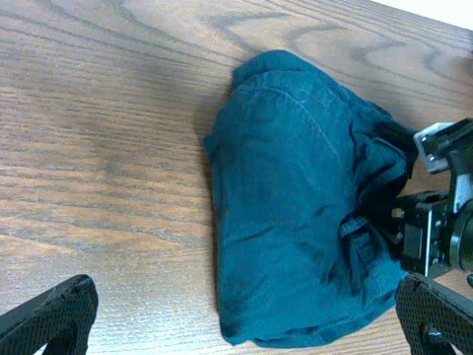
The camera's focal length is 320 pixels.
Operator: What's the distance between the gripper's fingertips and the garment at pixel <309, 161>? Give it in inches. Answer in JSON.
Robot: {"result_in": 9.5}
